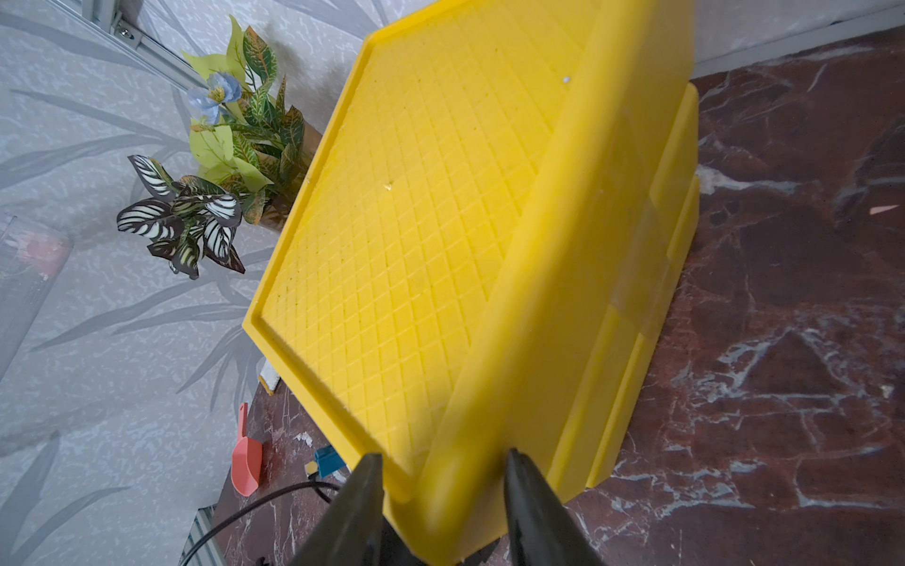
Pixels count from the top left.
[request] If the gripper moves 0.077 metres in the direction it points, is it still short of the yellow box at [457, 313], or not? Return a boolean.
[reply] false
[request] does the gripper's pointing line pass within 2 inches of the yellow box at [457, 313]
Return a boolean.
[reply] true
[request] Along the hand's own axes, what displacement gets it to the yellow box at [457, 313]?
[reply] right 0.005 metres, up 0.031 metres, forward 0.032 metres
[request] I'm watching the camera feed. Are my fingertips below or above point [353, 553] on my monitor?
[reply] above
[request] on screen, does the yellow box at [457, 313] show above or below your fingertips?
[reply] above
